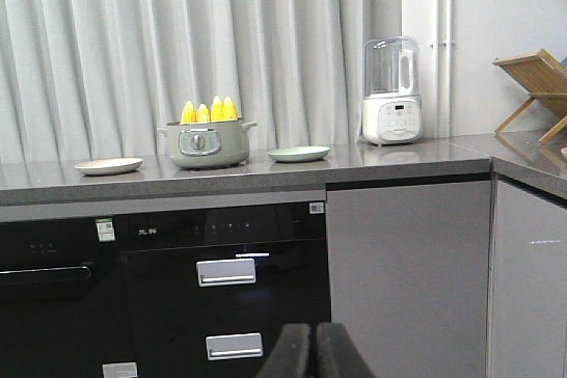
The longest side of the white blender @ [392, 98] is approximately 35.7 cm.
